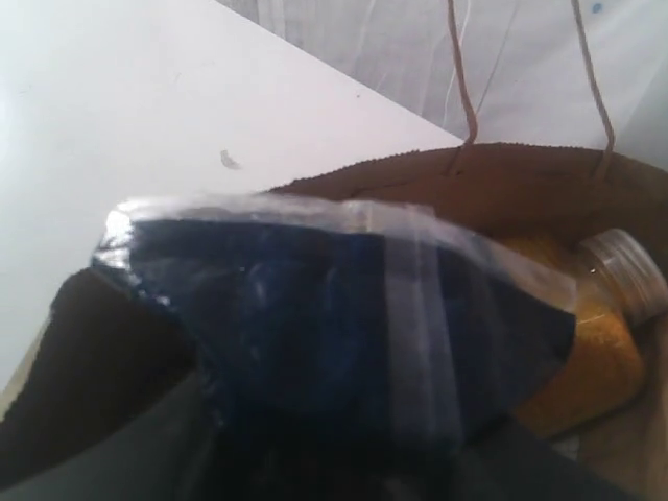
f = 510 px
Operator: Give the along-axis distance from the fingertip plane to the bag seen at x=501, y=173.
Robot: Approx. 117 mm
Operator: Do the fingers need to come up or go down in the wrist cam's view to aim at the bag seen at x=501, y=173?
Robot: Up
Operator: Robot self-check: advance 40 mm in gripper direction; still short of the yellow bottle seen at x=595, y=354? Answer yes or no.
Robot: Yes
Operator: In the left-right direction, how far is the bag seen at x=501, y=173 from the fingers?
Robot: Right by 76 mm
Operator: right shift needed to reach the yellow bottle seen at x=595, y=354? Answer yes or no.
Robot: Yes
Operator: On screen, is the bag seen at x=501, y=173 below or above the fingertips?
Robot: Above
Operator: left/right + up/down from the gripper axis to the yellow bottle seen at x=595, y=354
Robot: Right by 96 mm / down by 36 mm
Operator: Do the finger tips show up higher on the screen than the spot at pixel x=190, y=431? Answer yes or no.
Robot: Yes
